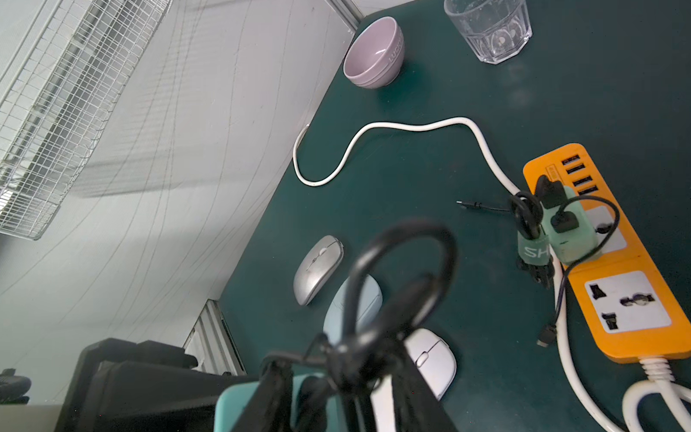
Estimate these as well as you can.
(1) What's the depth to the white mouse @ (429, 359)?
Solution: 29.3 cm.
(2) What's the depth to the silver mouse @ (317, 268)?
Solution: 44.3 cm.
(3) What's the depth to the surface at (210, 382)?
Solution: 14.0 cm.
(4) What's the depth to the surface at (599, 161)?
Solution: 27.6 cm.
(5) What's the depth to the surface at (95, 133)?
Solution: 48.3 cm.
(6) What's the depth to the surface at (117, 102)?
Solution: 48.9 cm.
